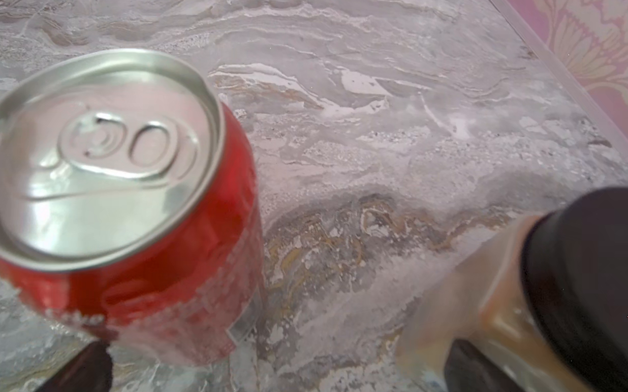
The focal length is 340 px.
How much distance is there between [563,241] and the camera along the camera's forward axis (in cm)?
8.2

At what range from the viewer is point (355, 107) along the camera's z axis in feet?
0.77

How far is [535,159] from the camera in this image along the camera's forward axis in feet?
0.74

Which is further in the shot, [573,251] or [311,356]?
[311,356]

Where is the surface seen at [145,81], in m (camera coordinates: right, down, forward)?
(-0.040, -0.025, 0.074)

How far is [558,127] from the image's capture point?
0.24 m

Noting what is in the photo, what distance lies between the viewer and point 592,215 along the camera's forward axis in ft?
0.28

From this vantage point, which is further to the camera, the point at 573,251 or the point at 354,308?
the point at 354,308

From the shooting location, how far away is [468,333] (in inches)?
4.11

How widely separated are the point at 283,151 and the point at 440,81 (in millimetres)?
127

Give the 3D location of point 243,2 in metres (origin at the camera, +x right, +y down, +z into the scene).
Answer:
(-0.062, -0.158, 0.281)

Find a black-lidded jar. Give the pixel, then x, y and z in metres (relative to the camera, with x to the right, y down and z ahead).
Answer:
(608, 304), at (0.056, 0.019, 0.075)

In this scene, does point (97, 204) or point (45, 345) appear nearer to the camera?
point (97, 204)

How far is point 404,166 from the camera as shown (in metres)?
0.22

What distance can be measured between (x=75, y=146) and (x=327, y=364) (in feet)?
0.45

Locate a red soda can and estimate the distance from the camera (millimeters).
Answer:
(123,194), 62 millimeters

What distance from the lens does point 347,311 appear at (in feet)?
0.56

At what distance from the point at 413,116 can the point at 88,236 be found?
21.4cm

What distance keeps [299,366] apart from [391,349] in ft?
0.14
